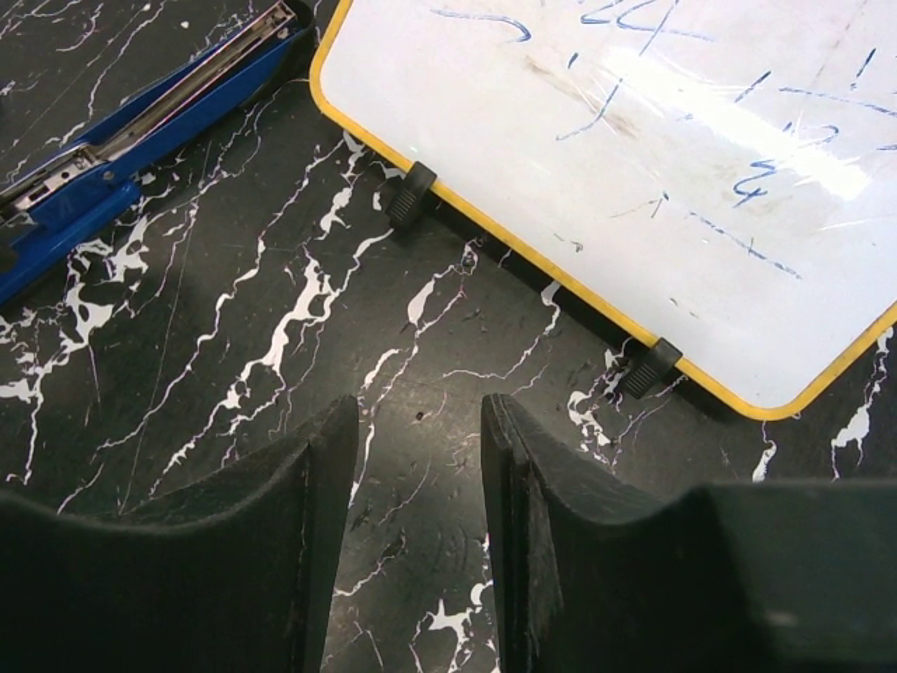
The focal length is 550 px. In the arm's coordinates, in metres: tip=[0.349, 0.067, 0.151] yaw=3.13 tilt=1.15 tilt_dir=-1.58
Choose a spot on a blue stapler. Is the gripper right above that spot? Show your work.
Blue stapler: pixel (66, 199)
Where the gripper would land: (422, 446)
Error right in the picture ≈ -0.185 m
Error up in the picture ≈ 0.123 m
Picture right, in the arm's axes = (cos(yaw), sin(yaw)) = (cos(3.13), sin(3.13)) = (-1.000, 0.012)
Picture up, in the arm's axes = (-sin(yaw), cos(yaw)) = (-0.012, -1.000)
Move = error right · picture right + error up · picture up = -0.185 · (-1.000, 0.012) + 0.123 · (-0.012, -1.000) = (0.184, -0.125) m
Goal = tip + move = (0.349, 0.067) + (0.184, -0.125) = (0.533, -0.058) m
Length of the move = √(0.184² + (-0.125)²) = 0.222 m
Lined up (within 0.02 m)? 0.222 ≥ 0.02, so no
